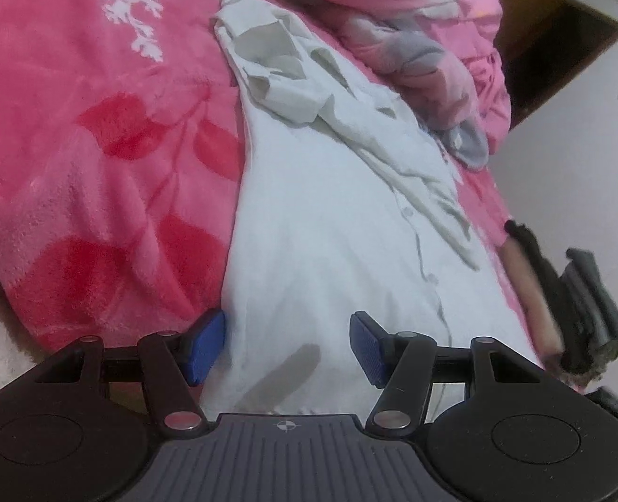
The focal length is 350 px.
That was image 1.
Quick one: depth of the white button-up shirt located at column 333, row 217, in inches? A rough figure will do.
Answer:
around 9 inches
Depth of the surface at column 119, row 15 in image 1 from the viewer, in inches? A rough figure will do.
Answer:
around 7 inches
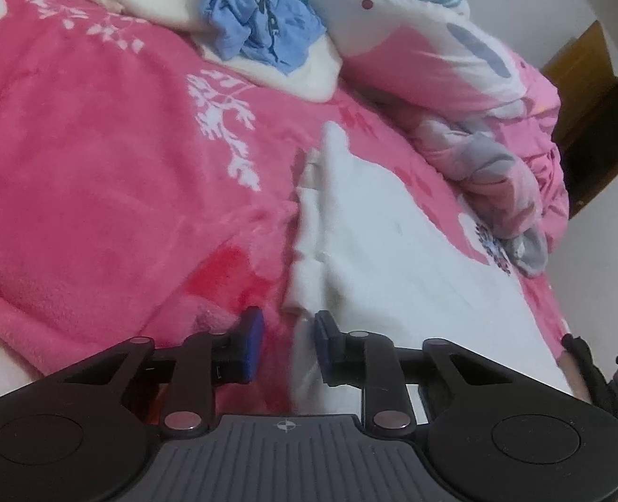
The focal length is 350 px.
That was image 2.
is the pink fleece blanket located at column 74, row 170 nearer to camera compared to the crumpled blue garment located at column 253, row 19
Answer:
yep
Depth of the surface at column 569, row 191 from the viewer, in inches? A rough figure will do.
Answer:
around 78 inches
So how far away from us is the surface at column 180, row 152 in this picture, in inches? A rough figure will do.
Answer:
around 7 inches
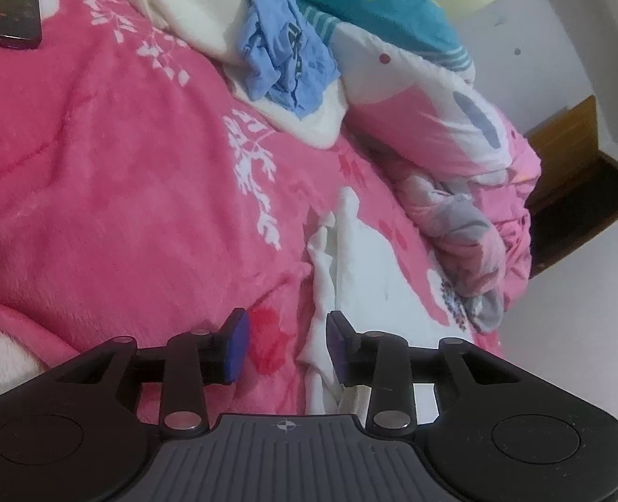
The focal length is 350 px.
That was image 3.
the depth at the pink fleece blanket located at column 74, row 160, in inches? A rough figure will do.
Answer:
around 5 inches
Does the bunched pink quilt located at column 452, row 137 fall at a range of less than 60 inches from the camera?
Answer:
yep
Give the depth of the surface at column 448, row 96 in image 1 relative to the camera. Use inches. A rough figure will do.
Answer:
around 24 inches
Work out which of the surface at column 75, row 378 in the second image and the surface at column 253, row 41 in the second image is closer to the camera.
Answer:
the surface at column 75, row 378 in the second image
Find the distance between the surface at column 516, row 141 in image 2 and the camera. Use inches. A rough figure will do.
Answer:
around 30 inches
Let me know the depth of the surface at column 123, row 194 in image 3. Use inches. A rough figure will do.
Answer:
around 6 inches
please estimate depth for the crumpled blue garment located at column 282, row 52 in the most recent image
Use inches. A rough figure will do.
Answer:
around 13 inches
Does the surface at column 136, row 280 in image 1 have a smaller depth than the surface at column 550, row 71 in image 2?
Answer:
yep
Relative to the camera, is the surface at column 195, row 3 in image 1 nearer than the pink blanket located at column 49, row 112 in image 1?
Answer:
nope
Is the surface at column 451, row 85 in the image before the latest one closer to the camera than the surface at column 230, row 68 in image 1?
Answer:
nope
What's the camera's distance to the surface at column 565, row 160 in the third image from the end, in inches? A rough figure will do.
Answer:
around 61 inches
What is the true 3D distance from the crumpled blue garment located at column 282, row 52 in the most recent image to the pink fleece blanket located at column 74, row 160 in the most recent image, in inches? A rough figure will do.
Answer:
around 11 inches
